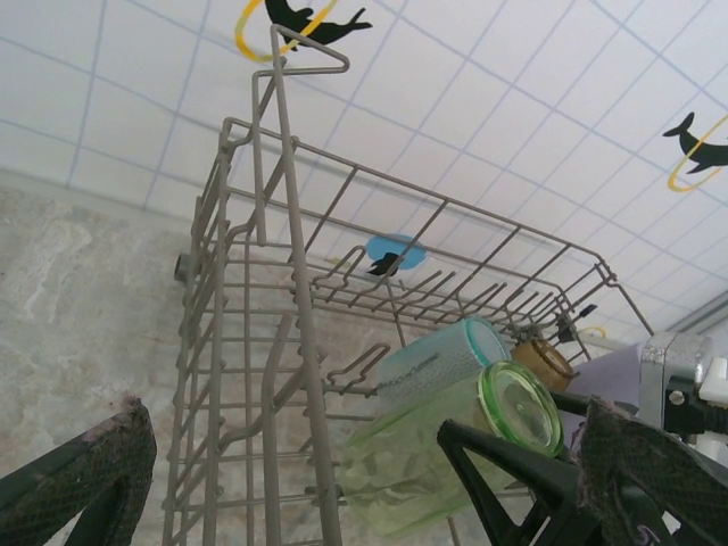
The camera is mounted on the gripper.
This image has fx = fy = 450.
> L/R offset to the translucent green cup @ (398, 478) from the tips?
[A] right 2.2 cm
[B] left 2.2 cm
A
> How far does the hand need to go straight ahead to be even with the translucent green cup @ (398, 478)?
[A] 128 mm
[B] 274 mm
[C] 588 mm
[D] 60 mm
A
